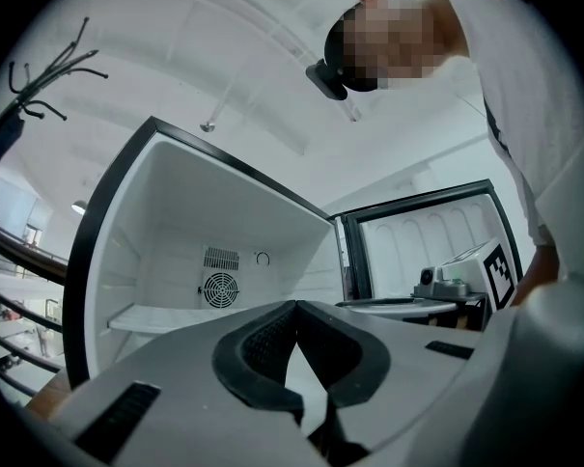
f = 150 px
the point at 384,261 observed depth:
30.6 cm.
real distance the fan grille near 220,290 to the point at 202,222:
16.4 cm.
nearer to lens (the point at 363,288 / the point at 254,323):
The point at 254,323.
